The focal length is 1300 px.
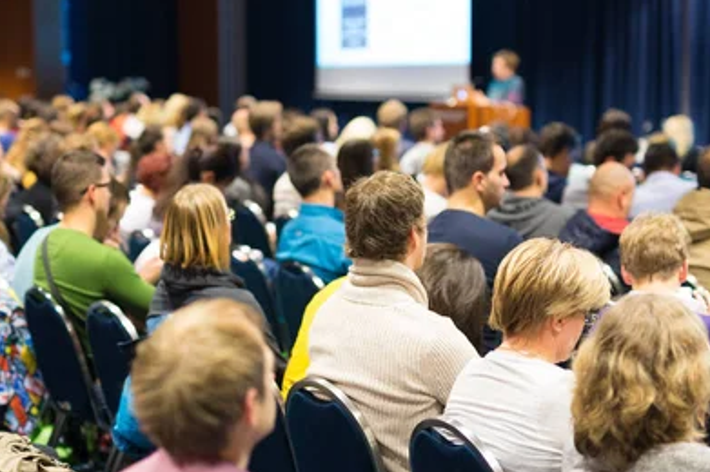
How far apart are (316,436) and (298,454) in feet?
0.52

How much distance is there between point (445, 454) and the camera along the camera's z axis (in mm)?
2708

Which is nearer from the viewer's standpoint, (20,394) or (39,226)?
(20,394)

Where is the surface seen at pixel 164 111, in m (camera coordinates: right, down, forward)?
(-1.90, -1.24, 12.93)

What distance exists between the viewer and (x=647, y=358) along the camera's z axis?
2.36 m

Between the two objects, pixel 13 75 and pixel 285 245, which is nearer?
pixel 285 245

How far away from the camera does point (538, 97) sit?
14.4 m

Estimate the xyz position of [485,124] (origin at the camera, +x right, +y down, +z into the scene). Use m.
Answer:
(1.13, -0.96, 11.18)

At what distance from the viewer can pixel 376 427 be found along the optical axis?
10.6 ft

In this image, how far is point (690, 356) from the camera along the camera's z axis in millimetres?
2363

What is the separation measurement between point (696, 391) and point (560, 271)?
600mm

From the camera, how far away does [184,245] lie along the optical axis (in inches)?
165

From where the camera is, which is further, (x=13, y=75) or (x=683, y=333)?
(x=13, y=75)

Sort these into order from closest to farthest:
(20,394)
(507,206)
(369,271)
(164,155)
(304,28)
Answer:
(369,271)
(20,394)
(507,206)
(164,155)
(304,28)

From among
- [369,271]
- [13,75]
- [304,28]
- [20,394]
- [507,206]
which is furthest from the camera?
[13,75]

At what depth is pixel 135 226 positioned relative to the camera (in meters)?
7.10

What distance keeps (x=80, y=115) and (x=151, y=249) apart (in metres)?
7.00

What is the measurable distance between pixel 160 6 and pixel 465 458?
1986cm

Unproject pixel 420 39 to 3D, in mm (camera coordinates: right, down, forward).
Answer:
(765, -2307, 15192)

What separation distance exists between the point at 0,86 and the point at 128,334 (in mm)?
18875

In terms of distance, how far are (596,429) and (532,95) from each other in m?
12.3

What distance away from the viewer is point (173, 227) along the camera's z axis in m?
4.21

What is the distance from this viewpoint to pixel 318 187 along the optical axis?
19.9ft
